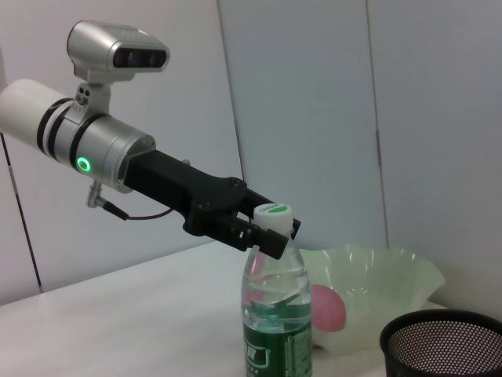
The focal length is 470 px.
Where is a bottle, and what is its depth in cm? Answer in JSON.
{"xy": [274, 318], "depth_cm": 38.6}
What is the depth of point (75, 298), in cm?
74.6
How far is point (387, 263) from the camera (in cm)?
60.4
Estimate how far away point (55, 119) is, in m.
0.398
